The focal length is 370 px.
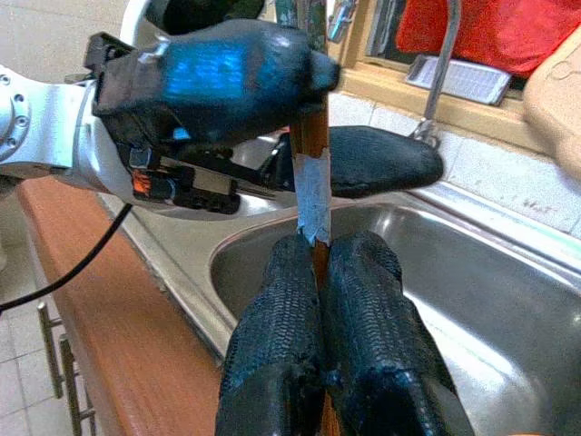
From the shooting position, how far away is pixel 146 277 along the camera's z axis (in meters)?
0.313

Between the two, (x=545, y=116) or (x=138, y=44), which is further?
(x=545, y=116)

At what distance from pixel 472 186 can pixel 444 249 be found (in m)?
0.129

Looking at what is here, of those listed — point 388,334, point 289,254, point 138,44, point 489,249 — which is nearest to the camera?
point 388,334

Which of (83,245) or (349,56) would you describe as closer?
(83,245)

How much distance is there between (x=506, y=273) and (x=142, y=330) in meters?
0.438

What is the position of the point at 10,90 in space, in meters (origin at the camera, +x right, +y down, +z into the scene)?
(-0.129, -0.058, 0.167)

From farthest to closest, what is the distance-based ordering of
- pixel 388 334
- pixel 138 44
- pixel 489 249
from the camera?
pixel 489 249, pixel 138 44, pixel 388 334

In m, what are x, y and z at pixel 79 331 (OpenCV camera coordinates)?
(-0.150, 0.083, 0.258)

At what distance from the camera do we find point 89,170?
0.161 metres

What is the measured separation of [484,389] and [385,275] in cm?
49.2

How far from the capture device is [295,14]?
0.076 metres

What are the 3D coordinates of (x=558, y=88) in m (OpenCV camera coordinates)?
(0.347, -0.165, 0.470)

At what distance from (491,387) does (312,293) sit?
0.506 meters

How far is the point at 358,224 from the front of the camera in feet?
1.808

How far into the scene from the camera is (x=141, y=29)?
0.509ft

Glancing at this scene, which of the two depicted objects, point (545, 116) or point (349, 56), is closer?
point (545, 116)

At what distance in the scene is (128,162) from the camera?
156mm

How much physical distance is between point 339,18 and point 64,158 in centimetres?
45.7

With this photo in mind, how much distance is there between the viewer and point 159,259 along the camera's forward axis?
0.335 meters

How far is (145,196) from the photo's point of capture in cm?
14.6

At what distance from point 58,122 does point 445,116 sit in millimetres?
584

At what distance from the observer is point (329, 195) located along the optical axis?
0.099 metres
